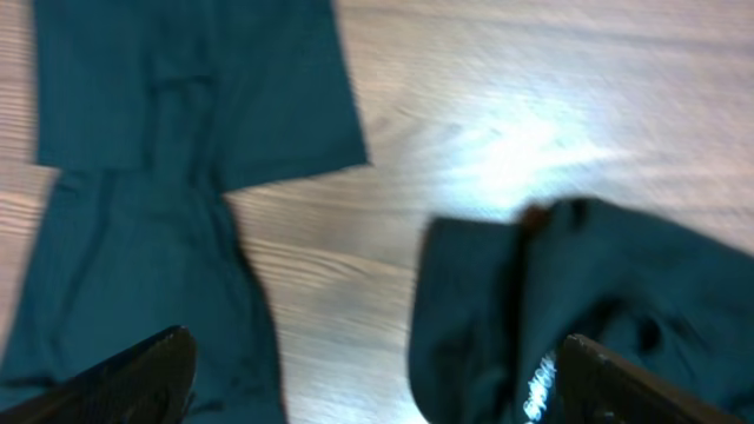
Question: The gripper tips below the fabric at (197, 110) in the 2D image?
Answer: Yes.

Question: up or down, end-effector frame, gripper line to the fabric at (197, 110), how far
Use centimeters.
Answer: 0.9 cm up.

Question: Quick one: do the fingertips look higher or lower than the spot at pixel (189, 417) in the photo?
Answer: Higher.

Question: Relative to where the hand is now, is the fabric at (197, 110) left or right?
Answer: Left.

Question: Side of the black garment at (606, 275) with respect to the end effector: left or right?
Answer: Right.

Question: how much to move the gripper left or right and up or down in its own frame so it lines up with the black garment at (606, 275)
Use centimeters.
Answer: 17.4 cm right, 9.8 cm down.

